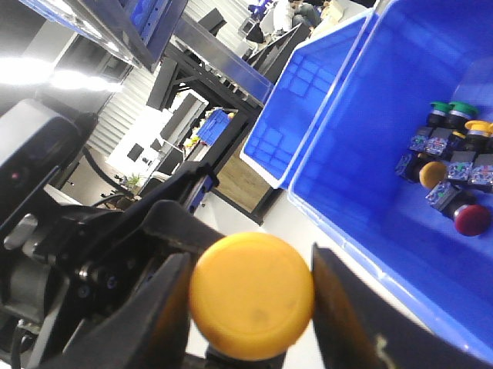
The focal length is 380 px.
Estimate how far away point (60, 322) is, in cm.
16.3
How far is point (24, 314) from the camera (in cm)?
17.7
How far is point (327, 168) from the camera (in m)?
0.566
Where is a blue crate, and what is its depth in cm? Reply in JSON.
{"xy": [313, 74], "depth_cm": 97.6}
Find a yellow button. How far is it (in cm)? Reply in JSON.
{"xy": [252, 294], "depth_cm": 10.1}
